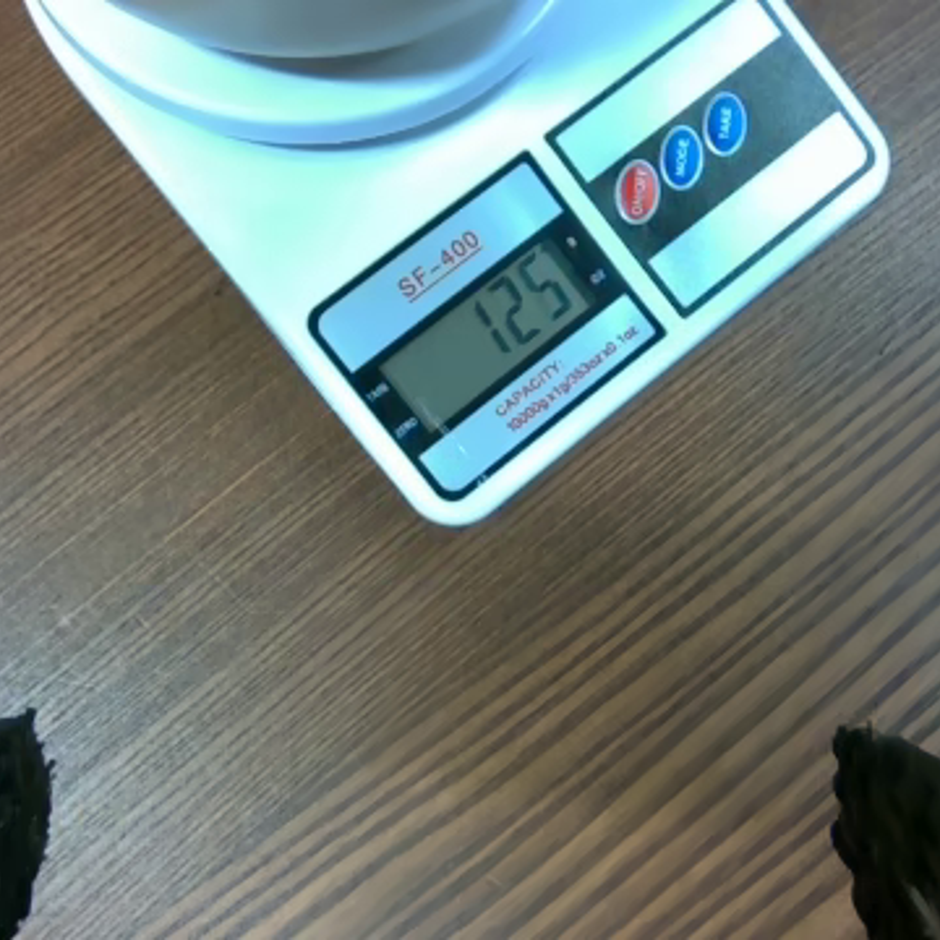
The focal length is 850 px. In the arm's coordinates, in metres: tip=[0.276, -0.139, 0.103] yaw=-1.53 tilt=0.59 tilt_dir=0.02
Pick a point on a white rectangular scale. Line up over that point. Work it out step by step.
White rectangular scale: at (406, 194)
Spot straight below the gripper: (452, 669)
Gap right in the picture ≈ -0.012 m
Gap up in the picture ≈ 0.112 m
Picture right, in the arm's axes = (cos(yaw), sin(yaw)) = (cos(-1.53), sin(-1.53)) = (0.041, -0.999)
Picture up, in the arm's axes = (-sin(yaw), cos(yaw)) = (0.999, 0.041)
Move = gap right · picture right + gap up · picture up = -0.012 · (0.041, -0.999) + 0.112 · (0.999, 0.041) = (0.111, 0.017) m
Goal = tip + move = (0.276, -0.139) + (0.111, 0.017) = (0.387, -0.122) m
Length of the move = √(0.111² + 0.017²) = 0.112 m
Lined up before moving (within 0.02 m)? 0.112 ≥ 0.02, so no
